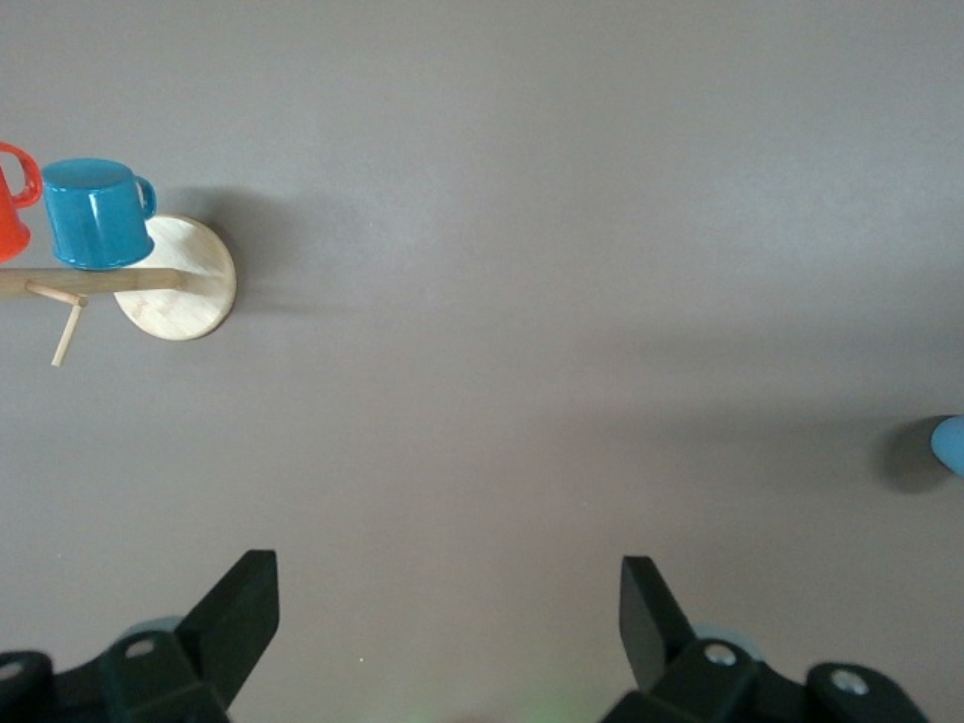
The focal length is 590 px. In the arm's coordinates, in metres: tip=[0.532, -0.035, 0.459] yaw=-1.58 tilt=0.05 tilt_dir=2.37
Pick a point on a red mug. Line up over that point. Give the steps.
Red mug: pixel (12, 204)
Going straight down, the gripper lands at: (492, 372)
Gap right in the image ~ -0.298 m
Gap up in the image ~ 0.145 m
Image right, in the arm's axes = (cos(yaw), sin(yaw)) = (cos(-1.58), sin(-1.58)) = (-0.009, -1.000)
Image up, in the arm's axes = (-sin(yaw), cos(yaw)) = (1.000, -0.009)
Move = gap right * image right + gap up * image up = -0.298 * (-0.009, -1.000) + 0.145 * (1.000, -0.009) = (0.148, 0.297) m
Goal = tip + move = (0.532, -0.035) + (0.148, 0.297) = (0.680, 0.262) m
Length of the move = sqrt(0.148**2 + 0.297**2) = 0.332 m
Lined up before moving (within 0.02 m)? 0.332 >= 0.02, so no
